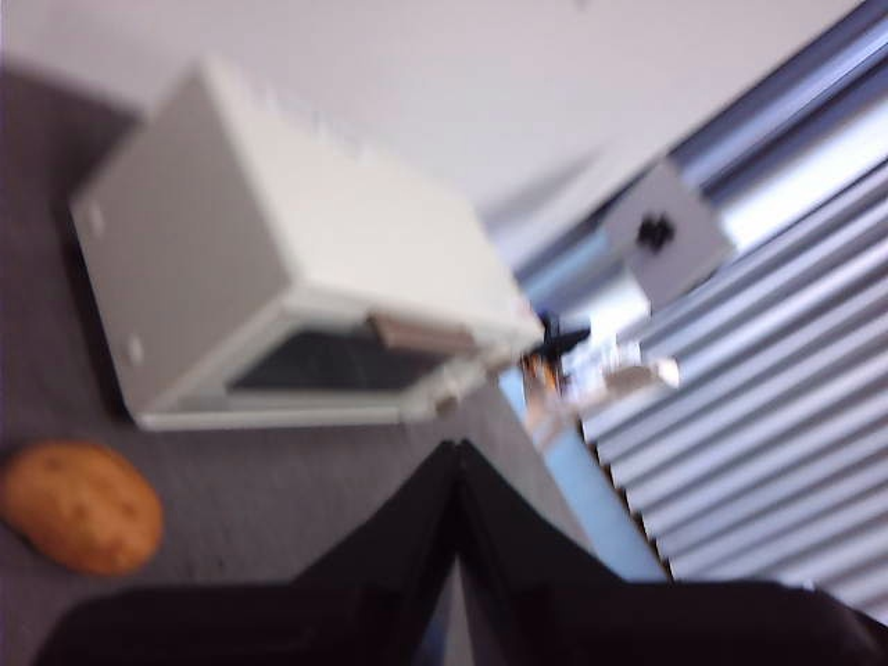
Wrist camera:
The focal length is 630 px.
**Question:** how far forward along the gripper's pointing direction is the closed oven relative to the finger tips
**Answer:** Approximately 0.251 meters.

**Question:** State the lateral offset of the potato with respect to the gripper tips.
**Answer:** 0.210 meters to the left.

**Question:** How far is the potato beyond where the jaws currently end, along the gripper axis?
**Answer:** Approximately 0.193 meters.

**Question:** Left/right offset of the closed oven with respect to the end effector?
**Answer:** 0.097 meters to the left.

